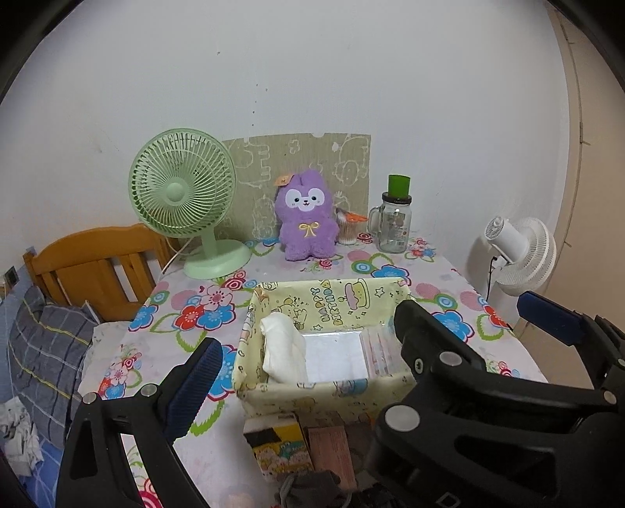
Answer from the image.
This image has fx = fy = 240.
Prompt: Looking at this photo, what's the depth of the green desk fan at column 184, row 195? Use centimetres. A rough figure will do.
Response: 36 centimetres

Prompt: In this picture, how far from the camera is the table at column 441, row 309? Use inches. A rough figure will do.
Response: 15 inches

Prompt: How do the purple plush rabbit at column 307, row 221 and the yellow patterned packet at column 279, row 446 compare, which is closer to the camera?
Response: the yellow patterned packet

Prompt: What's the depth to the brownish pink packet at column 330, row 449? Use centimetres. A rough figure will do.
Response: 20 centimetres

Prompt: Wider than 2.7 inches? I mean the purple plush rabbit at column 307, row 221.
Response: yep

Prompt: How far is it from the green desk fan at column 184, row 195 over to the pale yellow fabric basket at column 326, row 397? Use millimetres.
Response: 377 millimetres

